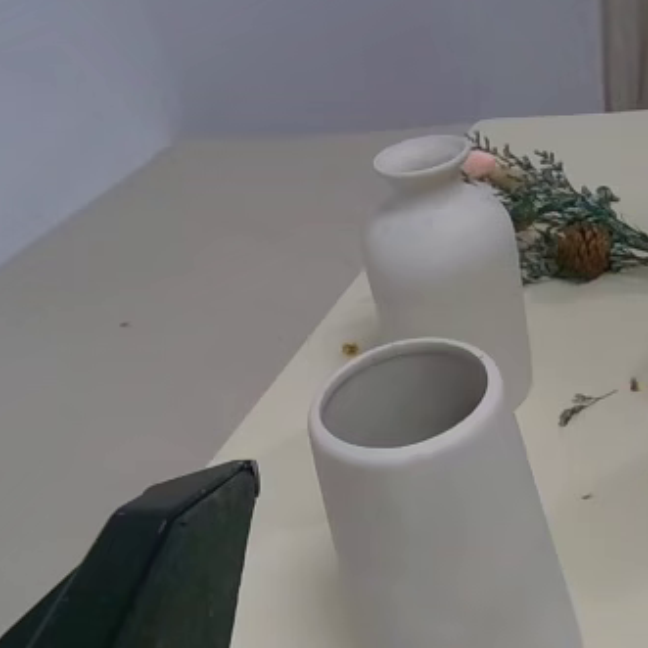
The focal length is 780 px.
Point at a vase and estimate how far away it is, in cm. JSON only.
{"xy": [447, 564], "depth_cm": 21.5}
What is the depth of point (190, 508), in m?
0.08
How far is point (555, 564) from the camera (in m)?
0.26
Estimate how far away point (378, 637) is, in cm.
24.3
